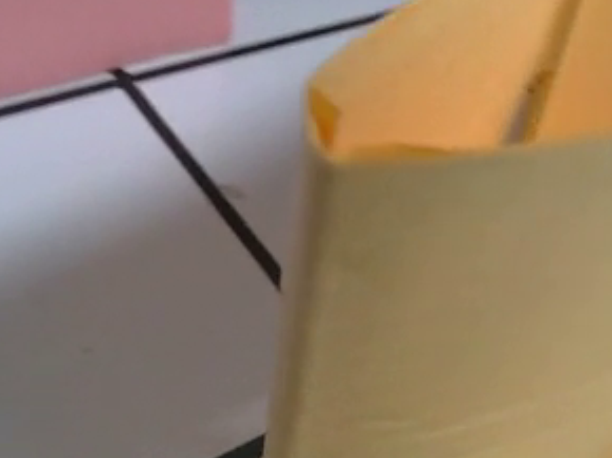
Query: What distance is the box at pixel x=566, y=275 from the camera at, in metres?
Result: 0.065m
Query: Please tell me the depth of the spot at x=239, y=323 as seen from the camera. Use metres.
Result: 0.159m
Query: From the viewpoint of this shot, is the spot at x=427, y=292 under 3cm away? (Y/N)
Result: N
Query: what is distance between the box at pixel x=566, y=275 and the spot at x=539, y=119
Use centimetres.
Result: 2.4cm
